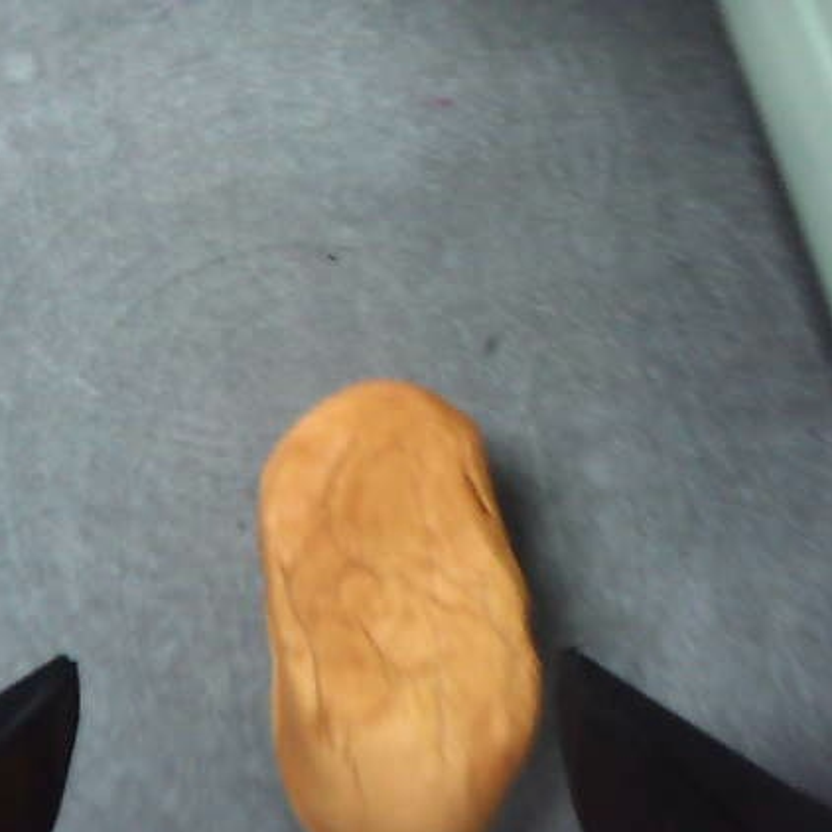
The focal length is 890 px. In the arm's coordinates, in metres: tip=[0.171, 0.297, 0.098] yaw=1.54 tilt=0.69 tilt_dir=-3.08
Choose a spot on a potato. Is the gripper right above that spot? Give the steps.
Potato: pixel (407, 669)
Spot straight below the gripper: (333, 699)
Error right in the image ≈ 0.013 m
Error up in the image ≈ 0.005 m
Image right, in the arm's axes = (cos(yaw), sin(yaw)) = (cos(1.54), sin(1.54)) = (0.031, 1.000)
Image up, in the arm's axes = (-sin(yaw), cos(yaw)) = (-1.000, 0.031)
Move = error right * image right + error up * image up = 0.013 * (0.031, 1.000) + 0.005 * (-1.000, 0.031) = (-0.005, 0.013) m
New position = tip + move = (0.171, 0.297) + (-0.005, 0.013) = (0.166, 0.310) m
Distance to move = sqrt((-0.005)^2 + 0.013^2) = 0.014 m
Lined up (within 0.02 m)? 0.014 < 0.02, so yes
